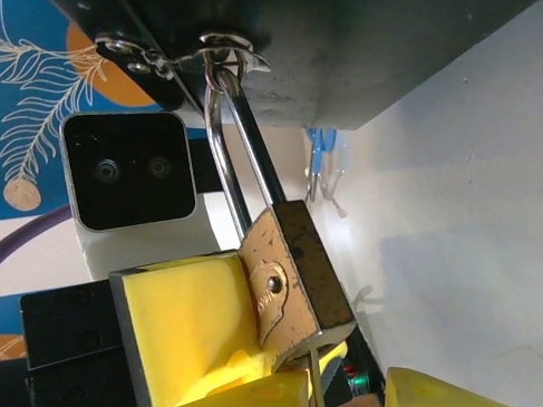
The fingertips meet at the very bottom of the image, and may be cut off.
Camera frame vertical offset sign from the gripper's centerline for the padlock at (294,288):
up
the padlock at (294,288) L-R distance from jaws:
left by 0.3 in
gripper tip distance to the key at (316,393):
0.3 in
